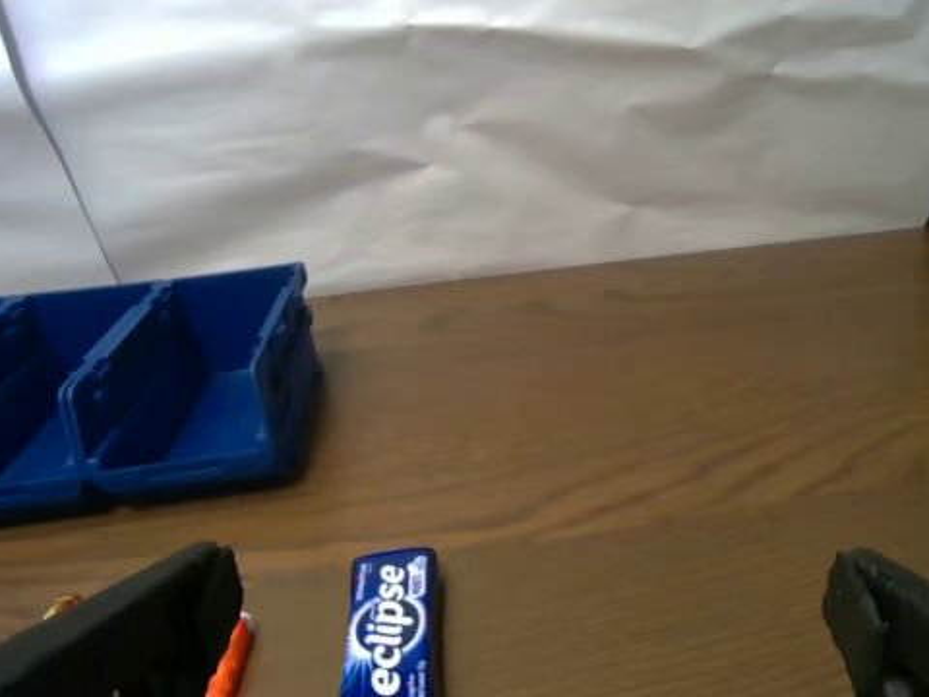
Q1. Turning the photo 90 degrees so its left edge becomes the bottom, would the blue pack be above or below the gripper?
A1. below

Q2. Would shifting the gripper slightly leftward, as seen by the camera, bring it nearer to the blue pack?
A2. yes

